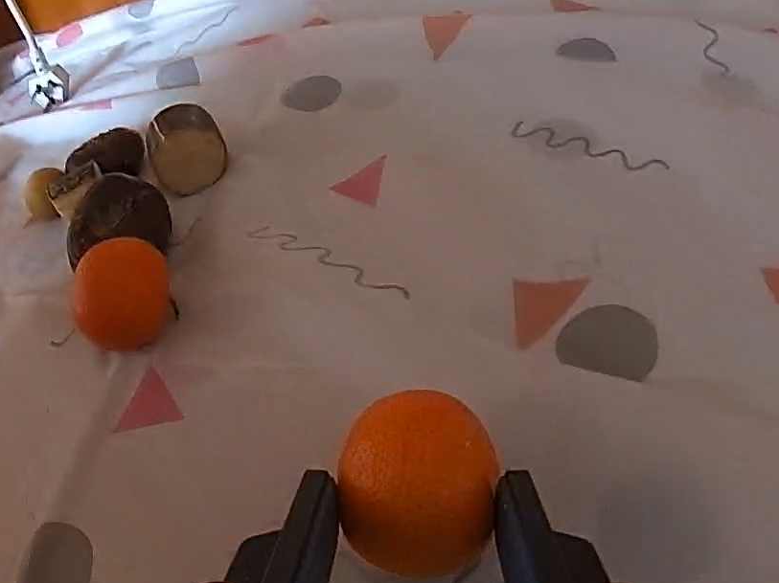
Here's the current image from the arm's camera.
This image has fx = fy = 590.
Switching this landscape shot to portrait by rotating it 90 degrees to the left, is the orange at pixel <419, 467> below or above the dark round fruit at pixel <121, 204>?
above
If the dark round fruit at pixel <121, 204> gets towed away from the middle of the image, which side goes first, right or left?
left
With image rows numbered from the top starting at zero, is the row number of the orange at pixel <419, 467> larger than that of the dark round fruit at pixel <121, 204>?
yes
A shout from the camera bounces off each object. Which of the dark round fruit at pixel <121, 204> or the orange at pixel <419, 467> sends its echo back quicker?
the orange
